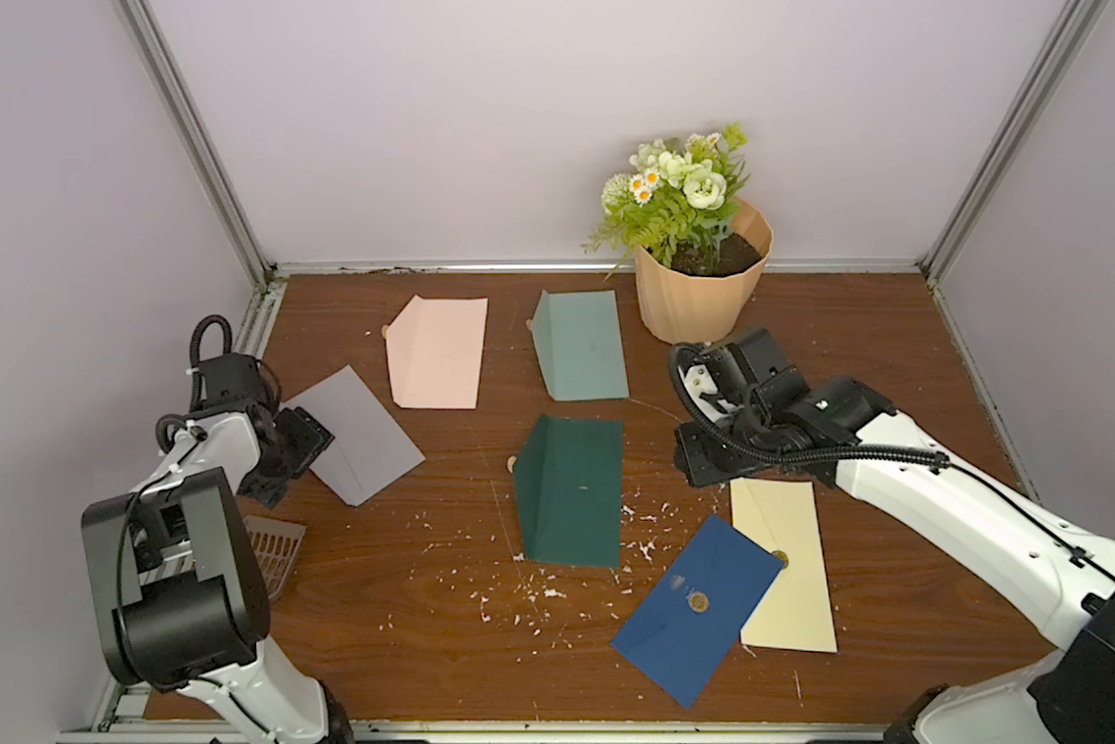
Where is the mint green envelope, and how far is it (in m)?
(579, 336), 1.136 m
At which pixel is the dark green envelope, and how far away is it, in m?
(569, 469), 0.999 m
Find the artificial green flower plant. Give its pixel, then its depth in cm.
(673, 203), 90.0 cm
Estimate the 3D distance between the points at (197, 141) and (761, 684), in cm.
104.8
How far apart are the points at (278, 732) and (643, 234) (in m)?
0.627
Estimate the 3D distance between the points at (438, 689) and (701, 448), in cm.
41.6
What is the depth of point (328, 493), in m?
0.952
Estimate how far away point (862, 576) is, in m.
0.884
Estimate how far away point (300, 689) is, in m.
0.638
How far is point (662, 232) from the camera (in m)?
0.870
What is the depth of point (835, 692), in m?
0.808
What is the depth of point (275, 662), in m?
0.595
